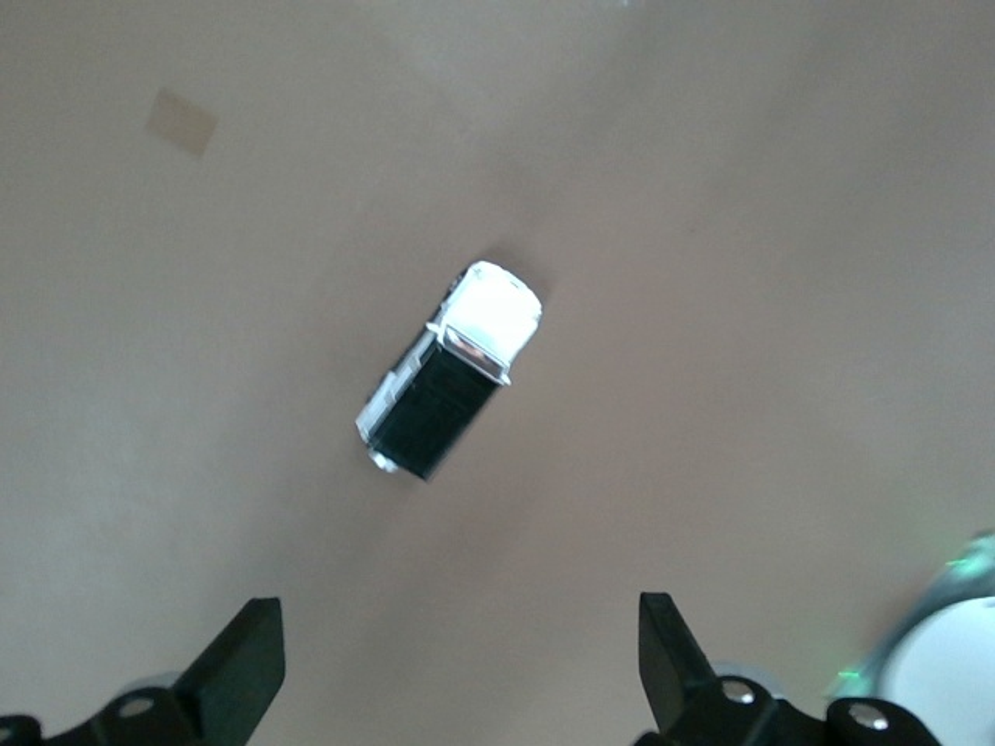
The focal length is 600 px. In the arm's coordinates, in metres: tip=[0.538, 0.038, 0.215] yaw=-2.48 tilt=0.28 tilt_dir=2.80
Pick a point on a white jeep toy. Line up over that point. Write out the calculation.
White jeep toy: at (451, 369)
Where the gripper would land: (432, 388)
Error right in the image ≈ 0.011 m
Error up in the image ≈ 0.011 m
Image right, in the arm's axes = (cos(yaw), sin(yaw)) = (cos(-2.48), sin(-2.48)) = (-0.789, -0.614)
Image up, in the arm's axes = (-sin(yaw), cos(yaw)) = (0.614, -0.789)
Move = error right * image right + error up * image up = 0.011 * (-0.789, -0.614) + 0.011 * (0.614, -0.789) = (-0.002, -0.015) m
Target = tip + move = (0.538, 0.038) + (-0.002, -0.015) = (0.536, 0.023) m
Length of the move = sqrt((-0.002)^2 + (-0.015)^2) = 0.015 m
Lined up to begin with (within 0.02 m)? 0.015 < 0.02, so yes
